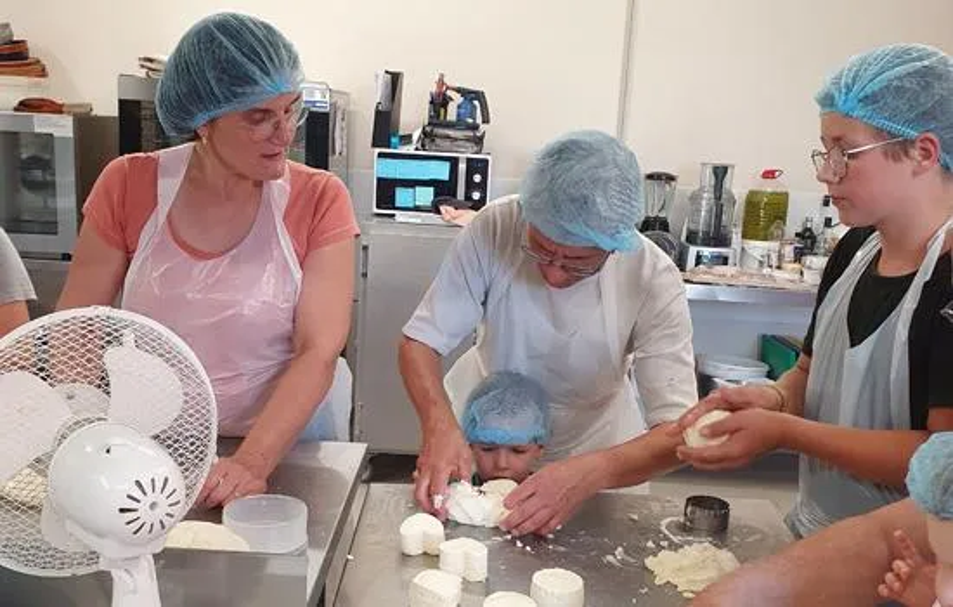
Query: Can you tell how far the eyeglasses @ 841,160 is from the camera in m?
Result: around 2.01 meters
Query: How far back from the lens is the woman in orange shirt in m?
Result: around 2.25 meters
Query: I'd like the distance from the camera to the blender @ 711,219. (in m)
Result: around 4.21 meters
